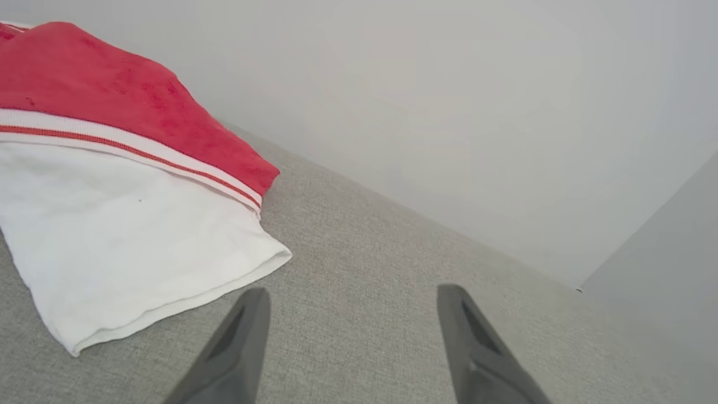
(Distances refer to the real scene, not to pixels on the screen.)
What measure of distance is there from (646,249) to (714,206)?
126 mm

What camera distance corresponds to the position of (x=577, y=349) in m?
0.363

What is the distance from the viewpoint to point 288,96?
24.47 inches

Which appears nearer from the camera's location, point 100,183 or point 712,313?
point 100,183

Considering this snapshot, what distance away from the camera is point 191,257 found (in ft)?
0.788

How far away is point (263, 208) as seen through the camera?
32.5cm

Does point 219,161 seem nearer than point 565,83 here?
Yes

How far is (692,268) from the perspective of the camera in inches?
30.72

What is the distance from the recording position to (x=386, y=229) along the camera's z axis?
0.387m

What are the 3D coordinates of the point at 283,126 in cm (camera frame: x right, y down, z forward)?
(-11.0, -11.0, 64.1)

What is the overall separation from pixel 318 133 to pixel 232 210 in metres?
0.382

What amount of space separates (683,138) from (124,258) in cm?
76.7

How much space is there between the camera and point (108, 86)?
0.258m

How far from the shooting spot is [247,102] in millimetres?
626

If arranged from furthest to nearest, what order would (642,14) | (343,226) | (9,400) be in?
(642,14)
(343,226)
(9,400)

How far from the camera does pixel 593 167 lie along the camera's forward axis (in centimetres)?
67.1

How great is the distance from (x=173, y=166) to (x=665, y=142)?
70.8cm

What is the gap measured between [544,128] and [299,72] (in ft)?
1.201

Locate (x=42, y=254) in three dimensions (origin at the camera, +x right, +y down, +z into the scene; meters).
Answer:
(-0.154, 0.025, 0.201)

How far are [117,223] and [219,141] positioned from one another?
3.70 inches

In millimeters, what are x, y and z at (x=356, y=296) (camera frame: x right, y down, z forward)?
(-1, 65, 286)

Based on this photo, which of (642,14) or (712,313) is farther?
(712,313)

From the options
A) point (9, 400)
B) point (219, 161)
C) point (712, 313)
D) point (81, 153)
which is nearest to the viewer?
point (9, 400)
